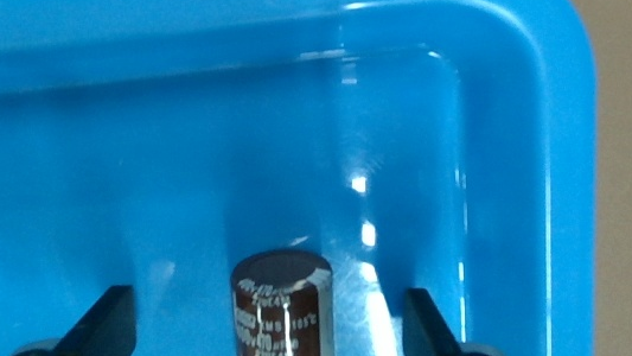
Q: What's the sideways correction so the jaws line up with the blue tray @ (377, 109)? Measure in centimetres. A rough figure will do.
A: 3 centimeters right
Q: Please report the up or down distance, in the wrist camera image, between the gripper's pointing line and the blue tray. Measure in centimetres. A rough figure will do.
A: 7 centimeters up
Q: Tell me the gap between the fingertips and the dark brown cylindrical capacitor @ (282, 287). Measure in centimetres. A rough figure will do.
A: 5 centimeters
